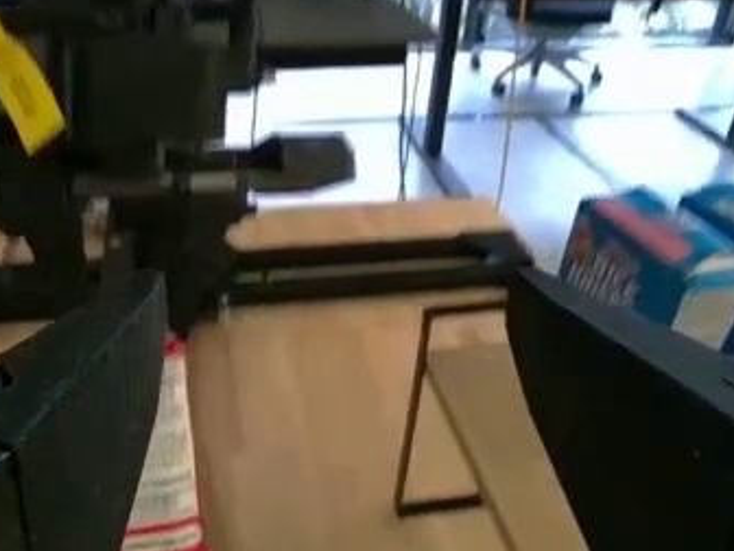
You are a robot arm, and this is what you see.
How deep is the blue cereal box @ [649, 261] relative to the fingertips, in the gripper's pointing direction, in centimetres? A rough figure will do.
19 centimetres
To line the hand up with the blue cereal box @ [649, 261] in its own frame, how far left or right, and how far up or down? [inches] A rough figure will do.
right 6 inches, down 4 inches
